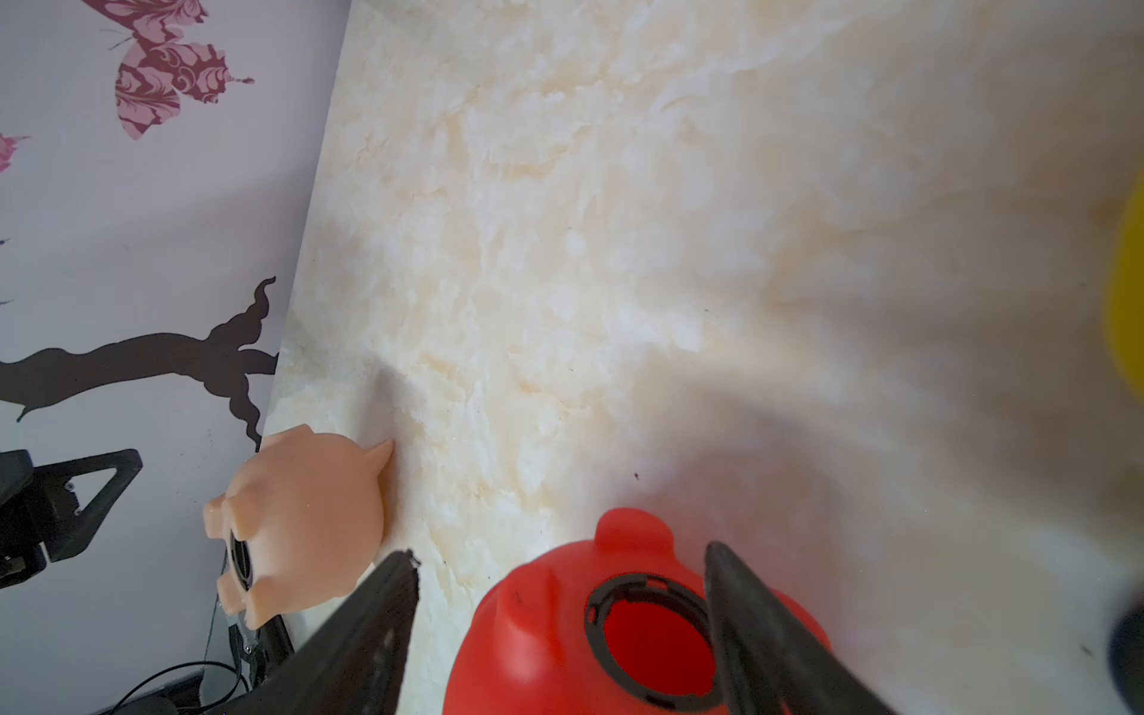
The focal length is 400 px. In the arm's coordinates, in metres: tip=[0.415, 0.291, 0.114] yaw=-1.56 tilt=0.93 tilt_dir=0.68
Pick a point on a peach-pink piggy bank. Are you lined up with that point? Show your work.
Peach-pink piggy bank: at (300, 519)
Going straight down, the gripper lands at: (708, 515)
Gap right in the picture ≈ -0.241 m
Gap up in the picture ≈ -0.021 m
Picture right, in the arm's axes = (cos(yaw), sin(yaw)) = (cos(-1.56), sin(-1.56)) = (0.011, -1.000)
Picture up, in the arm's axes = (-sin(yaw), cos(yaw)) = (1.000, 0.011)
Move = gap right × picture right + gap up × picture up = -0.241 × (0.011, -1.000) + (-0.021) × (1.000, 0.011) = (-0.024, 0.241) m
Goal = tip + move = (0.415, 0.291) + (-0.024, 0.241) = (0.391, 0.532) m
Length of the move = √((-0.024)² + 0.241²) = 0.242 m
Lined up (within 0.02 m)? 0.242 ≥ 0.02, so no
